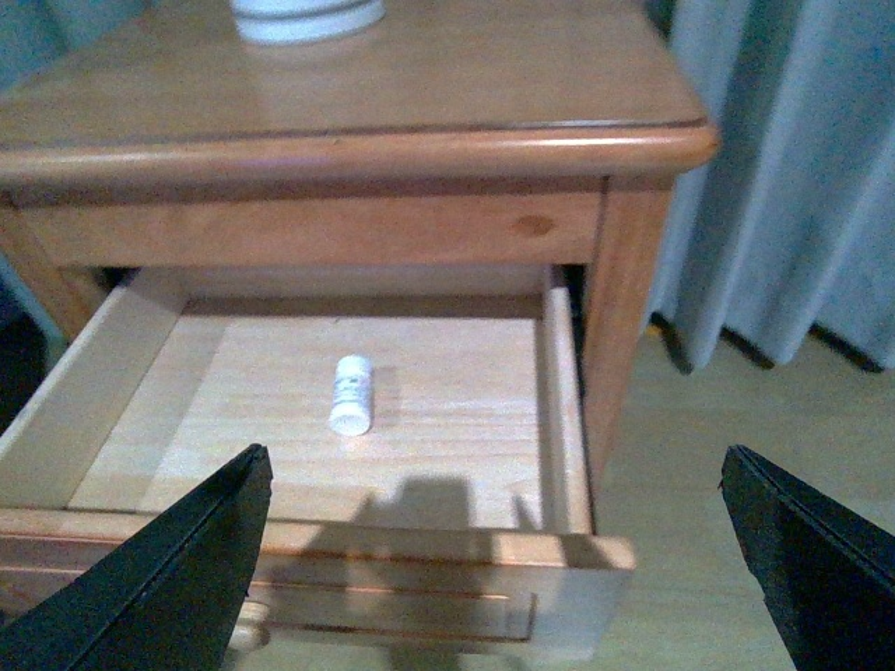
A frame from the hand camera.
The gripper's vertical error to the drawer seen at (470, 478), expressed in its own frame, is 20.4 cm down.
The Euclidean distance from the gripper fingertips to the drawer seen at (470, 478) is 29.3 cm.
